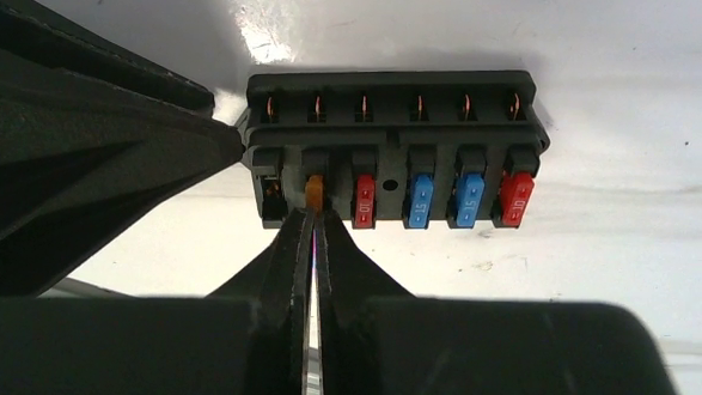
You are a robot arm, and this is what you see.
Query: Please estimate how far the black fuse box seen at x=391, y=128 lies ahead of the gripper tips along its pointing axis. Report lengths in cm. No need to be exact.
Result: 2 centimetres more.
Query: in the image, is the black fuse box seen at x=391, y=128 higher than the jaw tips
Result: Yes.
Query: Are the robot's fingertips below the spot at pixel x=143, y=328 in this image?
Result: No.
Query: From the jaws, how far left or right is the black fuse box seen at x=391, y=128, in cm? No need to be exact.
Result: About 3 centimetres right, I think.
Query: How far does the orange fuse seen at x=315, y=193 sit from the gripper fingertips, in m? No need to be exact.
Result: About 0.01 metres.
